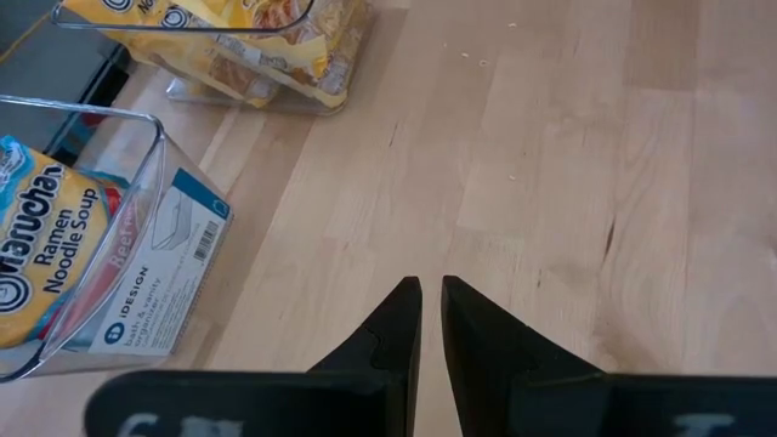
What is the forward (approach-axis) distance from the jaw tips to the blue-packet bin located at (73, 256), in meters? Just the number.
0.121
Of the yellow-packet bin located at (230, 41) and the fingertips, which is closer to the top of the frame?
the yellow-packet bin located at (230, 41)
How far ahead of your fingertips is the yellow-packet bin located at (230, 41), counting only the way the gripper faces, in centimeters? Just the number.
20.9
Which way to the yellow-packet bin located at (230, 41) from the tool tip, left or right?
left
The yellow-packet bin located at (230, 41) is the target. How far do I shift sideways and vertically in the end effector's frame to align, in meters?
left 0.126, up 0.082
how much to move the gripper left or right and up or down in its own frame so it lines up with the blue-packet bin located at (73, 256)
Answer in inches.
left 8.2, down 1.8
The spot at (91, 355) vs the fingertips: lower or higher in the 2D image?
lower
